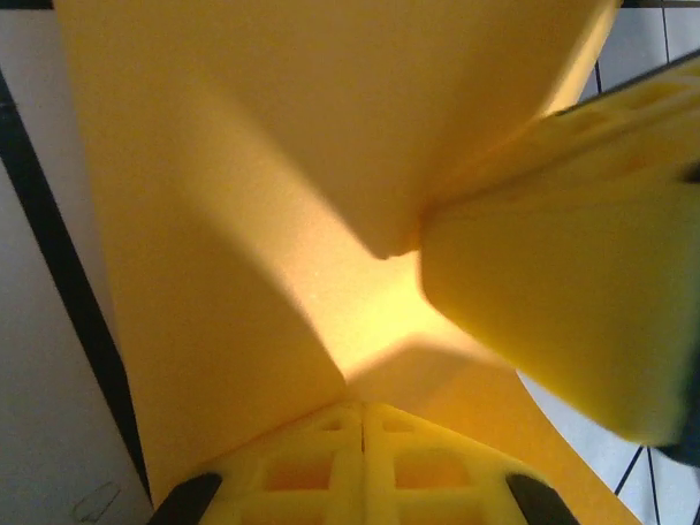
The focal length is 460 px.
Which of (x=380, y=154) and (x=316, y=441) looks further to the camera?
(x=380, y=154)

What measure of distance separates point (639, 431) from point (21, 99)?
0.090 meters

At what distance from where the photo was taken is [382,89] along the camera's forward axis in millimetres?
96

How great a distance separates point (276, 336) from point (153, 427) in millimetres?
25

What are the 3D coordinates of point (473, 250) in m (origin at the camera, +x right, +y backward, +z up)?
(0.017, -0.064, 0.002)

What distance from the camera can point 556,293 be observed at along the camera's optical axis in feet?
0.185

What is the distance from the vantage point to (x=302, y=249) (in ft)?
0.280

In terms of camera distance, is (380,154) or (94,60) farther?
(380,154)

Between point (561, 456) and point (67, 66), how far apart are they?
0.146 metres

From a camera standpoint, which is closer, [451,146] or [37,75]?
[37,75]

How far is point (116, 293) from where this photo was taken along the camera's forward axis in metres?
0.068

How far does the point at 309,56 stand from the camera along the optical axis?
3.27 inches

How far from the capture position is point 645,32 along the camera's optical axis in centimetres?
22.0

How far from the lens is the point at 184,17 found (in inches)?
2.65

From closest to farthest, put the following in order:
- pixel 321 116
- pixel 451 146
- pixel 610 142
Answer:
pixel 610 142, pixel 321 116, pixel 451 146

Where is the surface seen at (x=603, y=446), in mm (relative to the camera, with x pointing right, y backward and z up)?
(106, -188, -76)

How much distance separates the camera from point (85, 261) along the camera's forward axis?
65 mm

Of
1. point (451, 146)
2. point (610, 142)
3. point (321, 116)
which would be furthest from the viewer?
point (451, 146)

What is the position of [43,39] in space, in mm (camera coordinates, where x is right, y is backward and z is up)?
(-42, -62, 31)

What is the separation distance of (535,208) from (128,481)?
0.231 feet

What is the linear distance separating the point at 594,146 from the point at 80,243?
73 millimetres

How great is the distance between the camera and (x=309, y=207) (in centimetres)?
8.5
